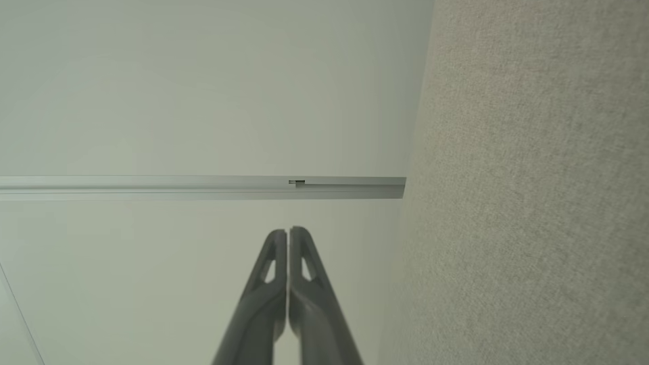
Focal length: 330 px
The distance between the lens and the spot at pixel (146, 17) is 52.7 centimeters.
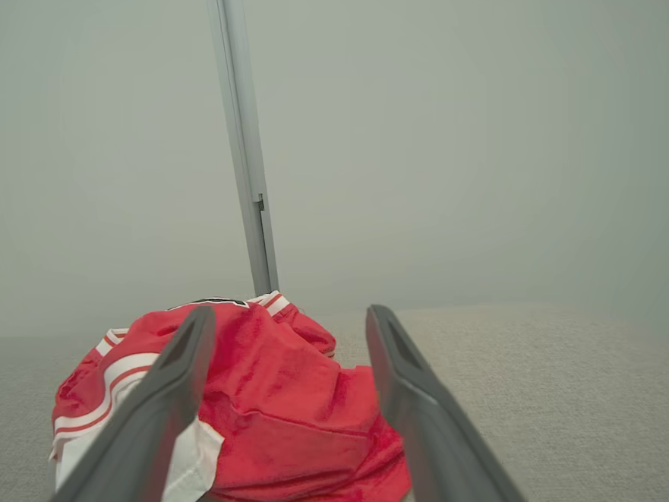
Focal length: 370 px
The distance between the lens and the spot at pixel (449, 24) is 68.0 centimeters.
